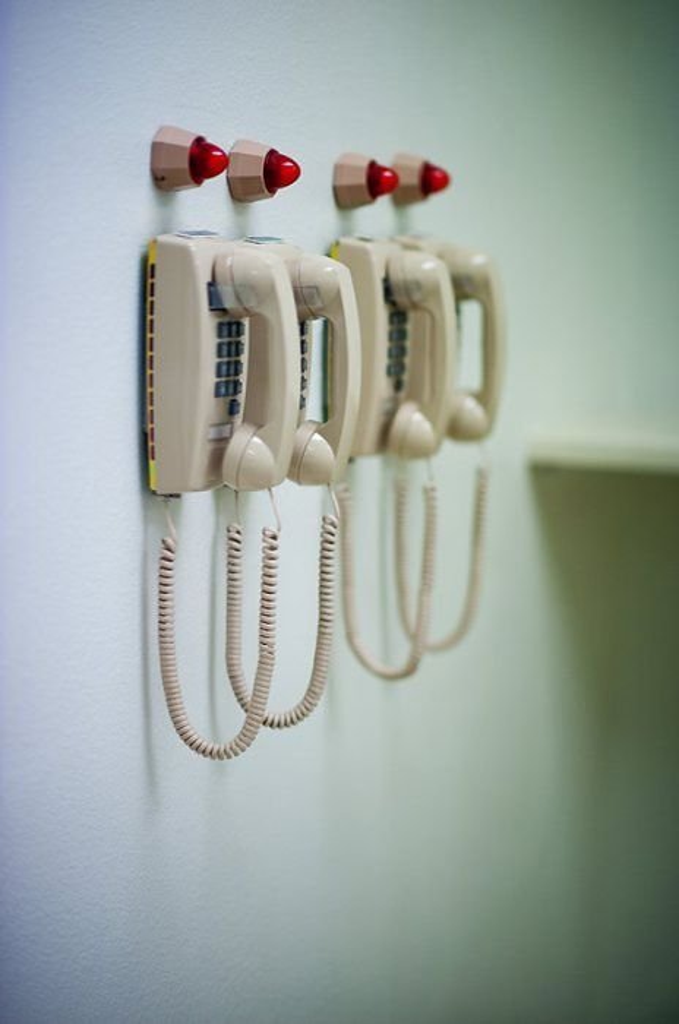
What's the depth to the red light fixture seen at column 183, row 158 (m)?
1.56 metres.

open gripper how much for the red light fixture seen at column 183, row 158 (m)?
0.05 metres.

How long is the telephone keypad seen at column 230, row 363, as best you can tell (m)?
0.08 metres.

